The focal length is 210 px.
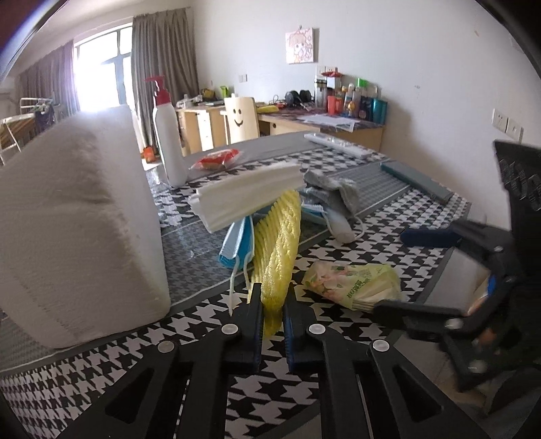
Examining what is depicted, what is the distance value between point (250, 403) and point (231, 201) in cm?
16.3

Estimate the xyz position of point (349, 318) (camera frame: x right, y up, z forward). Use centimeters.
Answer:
(6.2, -6.7, 15.0)

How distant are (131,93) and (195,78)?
1.151 m

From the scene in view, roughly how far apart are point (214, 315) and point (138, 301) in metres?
0.062

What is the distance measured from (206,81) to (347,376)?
354.7 cm

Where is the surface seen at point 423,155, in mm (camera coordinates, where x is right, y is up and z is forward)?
(809, 429, 841)

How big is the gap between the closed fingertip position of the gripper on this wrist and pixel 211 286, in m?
0.072

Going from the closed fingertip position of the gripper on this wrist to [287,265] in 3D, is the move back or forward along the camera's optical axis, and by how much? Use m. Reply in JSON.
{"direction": "back", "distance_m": 0.025}

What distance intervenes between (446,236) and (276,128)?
95.6 cm

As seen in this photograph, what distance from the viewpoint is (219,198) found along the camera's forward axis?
0.178m

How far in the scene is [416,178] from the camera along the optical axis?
33.5cm

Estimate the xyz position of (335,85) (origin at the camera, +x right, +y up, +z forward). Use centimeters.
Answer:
(39.2, 92.8, 100.2)

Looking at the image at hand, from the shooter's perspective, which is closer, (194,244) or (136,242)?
(136,242)

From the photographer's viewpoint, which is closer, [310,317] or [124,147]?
[310,317]

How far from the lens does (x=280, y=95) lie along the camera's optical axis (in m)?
1.500

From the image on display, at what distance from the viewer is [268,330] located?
10.5 cm

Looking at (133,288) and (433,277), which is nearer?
(133,288)

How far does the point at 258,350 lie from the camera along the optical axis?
7.1 cm

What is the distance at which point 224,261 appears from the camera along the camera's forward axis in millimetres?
186

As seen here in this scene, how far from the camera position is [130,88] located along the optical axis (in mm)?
2170

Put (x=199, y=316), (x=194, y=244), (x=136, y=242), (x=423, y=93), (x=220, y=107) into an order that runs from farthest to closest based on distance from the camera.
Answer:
1. (x=220, y=107)
2. (x=423, y=93)
3. (x=194, y=244)
4. (x=199, y=316)
5. (x=136, y=242)

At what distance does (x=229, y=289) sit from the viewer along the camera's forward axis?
173mm

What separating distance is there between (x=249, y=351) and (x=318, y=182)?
20.7 cm

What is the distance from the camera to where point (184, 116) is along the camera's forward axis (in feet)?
6.784

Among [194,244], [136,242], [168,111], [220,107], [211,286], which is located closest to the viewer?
[136,242]

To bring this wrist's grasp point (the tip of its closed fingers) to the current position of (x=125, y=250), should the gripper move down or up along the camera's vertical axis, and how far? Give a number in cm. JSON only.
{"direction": "up", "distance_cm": 2.6}

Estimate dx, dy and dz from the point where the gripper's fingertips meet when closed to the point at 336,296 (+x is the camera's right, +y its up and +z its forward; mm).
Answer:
(46, -9, 11)
